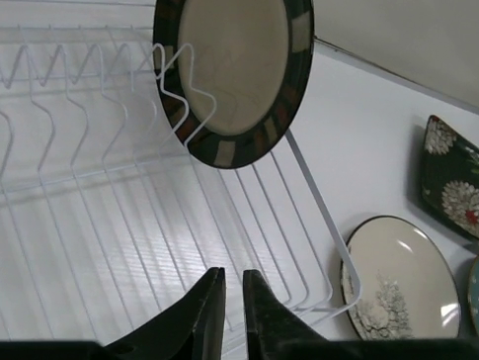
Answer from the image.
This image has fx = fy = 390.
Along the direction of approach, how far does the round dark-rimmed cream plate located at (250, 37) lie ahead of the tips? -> The round dark-rimmed cream plate located at (250, 37) is 9.8 in ahead.
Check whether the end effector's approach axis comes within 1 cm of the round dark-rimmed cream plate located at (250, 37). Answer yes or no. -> No.
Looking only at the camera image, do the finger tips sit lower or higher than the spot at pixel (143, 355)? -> The finger tips are higher in the camera image.
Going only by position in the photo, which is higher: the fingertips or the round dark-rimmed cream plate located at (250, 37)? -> In the photo, the round dark-rimmed cream plate located at (250, 37) appears higher than the fingertips.
